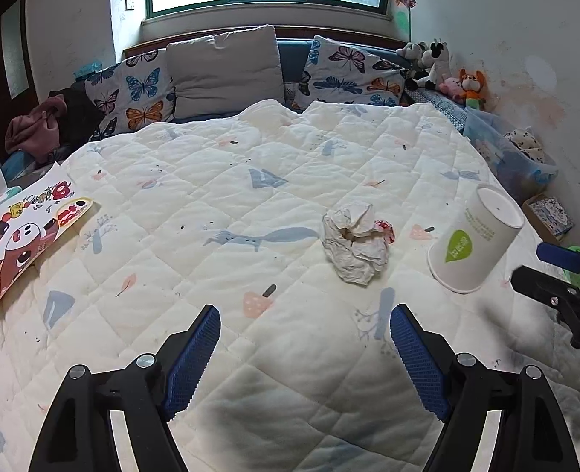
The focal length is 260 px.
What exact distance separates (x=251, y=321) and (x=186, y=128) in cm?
35.8

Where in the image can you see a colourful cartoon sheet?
(18, 239)

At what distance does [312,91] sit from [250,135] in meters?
1.085

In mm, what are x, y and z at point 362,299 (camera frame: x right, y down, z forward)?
(57, 51, 199)

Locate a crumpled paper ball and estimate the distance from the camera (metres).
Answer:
[358, 241], 0.191 metres

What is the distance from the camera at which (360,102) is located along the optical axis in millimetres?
1215

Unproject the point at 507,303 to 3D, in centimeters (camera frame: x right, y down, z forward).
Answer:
(21.6, 6.8, 18.9)

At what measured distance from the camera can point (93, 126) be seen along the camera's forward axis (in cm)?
106.9

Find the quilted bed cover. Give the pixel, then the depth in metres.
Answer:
[219,188], 0.290 metres

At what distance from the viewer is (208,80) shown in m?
1.145

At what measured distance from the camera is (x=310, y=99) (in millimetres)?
1253

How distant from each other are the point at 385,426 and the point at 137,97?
1.574 metres

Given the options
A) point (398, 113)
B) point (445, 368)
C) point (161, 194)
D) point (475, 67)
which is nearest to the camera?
point (445, 368)

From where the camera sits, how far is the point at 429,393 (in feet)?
0.217

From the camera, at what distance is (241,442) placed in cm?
12.7

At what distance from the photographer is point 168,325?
7.12 inches

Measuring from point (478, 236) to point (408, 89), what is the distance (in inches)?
60.63

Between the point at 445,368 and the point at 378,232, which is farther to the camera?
the point at 378,232

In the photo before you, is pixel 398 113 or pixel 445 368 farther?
pixel 398 113

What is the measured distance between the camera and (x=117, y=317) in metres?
0.181
